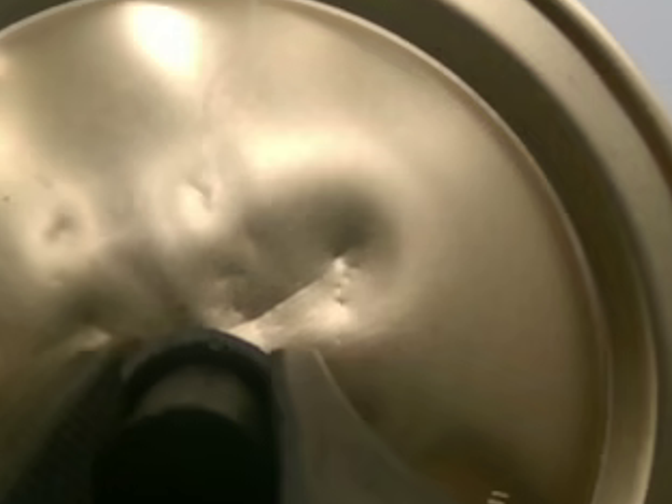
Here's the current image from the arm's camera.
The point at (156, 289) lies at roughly 5.6 inches from the camera.
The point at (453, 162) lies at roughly 5.8 inches from the camera.
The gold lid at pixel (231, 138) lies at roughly 5.6 inches from the camera.
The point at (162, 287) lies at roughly 5.6 inches from the camera.
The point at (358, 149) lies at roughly 5.7 inches from the camera.
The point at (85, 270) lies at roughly 5.5 inches from the camera.
